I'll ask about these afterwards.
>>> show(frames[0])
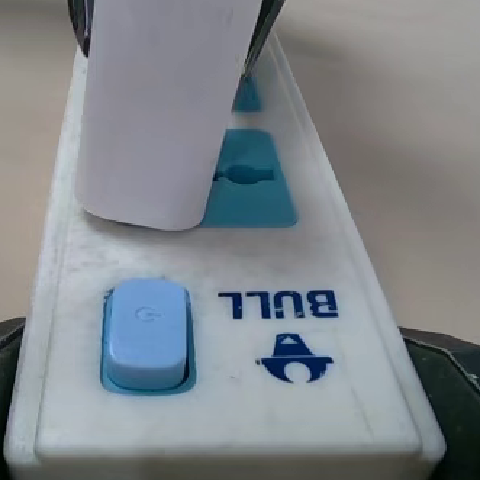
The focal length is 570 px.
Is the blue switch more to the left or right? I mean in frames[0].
left
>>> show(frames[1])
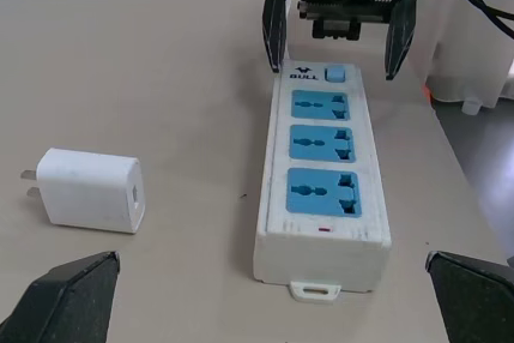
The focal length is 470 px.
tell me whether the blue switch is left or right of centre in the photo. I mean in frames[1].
right
